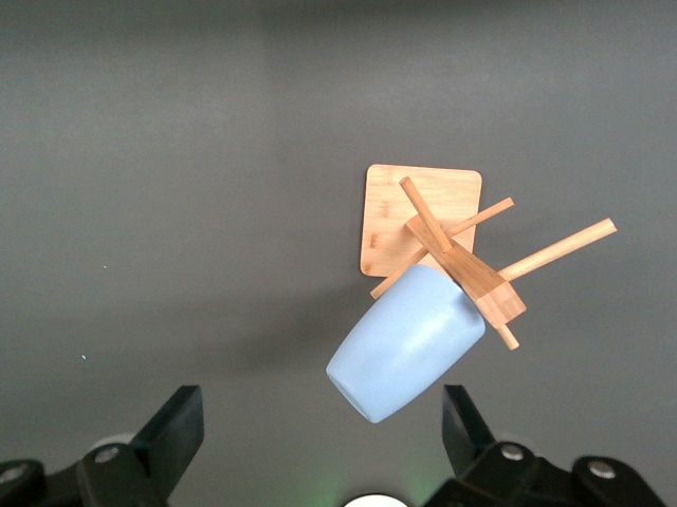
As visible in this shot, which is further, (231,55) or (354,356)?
(231,55)

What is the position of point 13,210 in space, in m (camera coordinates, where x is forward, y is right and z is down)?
(0.596, -0.483, -0.065)

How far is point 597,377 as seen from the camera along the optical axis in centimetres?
65.4

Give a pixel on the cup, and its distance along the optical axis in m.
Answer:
[407, 344], 0.280 m

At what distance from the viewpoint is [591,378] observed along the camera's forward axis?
65.4 cm

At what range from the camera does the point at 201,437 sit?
0.15 m

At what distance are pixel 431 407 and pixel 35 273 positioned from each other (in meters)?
0.65

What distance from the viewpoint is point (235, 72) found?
55.6cm

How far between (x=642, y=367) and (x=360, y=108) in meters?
0.60

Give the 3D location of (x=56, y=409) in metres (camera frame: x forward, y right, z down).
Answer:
(0.665, -0.468, 0.253)

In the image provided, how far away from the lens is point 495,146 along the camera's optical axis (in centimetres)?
57.7

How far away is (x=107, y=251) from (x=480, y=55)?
1.984ft

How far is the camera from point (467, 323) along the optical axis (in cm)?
28.9

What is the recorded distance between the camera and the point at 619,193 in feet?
1.94

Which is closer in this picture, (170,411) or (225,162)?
(170,411)

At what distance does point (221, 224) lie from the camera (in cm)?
60.0

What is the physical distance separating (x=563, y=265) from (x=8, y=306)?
2.795 feet

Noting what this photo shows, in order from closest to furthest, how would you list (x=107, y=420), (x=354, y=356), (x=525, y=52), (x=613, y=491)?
(x=613, y=491) → (x=354, y=356) → (x=525, y=52) → (x=107, y=420)
